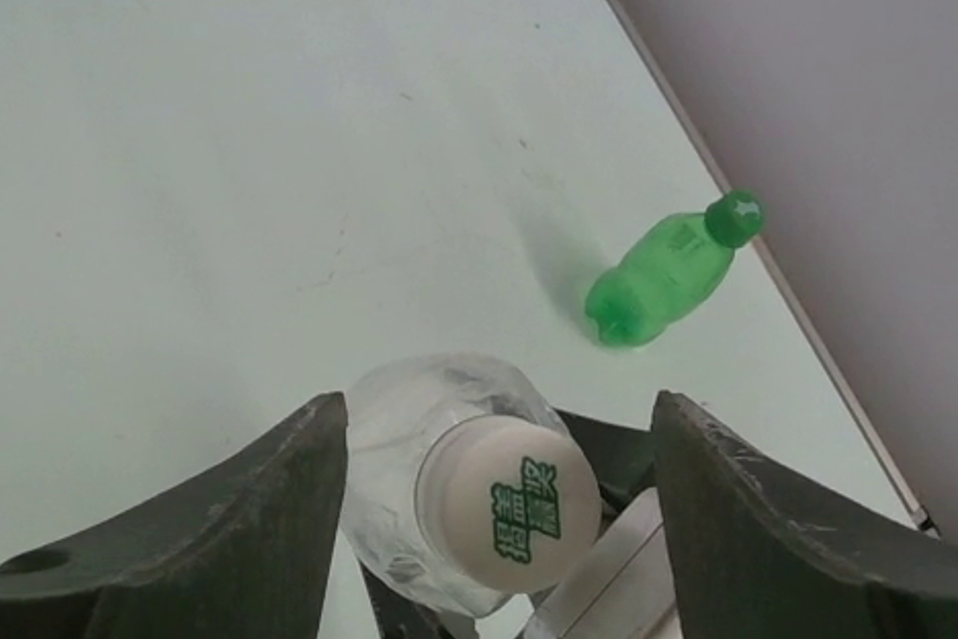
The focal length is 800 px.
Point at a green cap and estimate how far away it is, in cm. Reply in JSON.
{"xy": [735, 214], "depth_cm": 47.1}
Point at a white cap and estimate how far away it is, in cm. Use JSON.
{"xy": [502, 513], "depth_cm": 15.1}
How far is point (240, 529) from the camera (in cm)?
9.2
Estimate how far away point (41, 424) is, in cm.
42.7
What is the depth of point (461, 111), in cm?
63.3
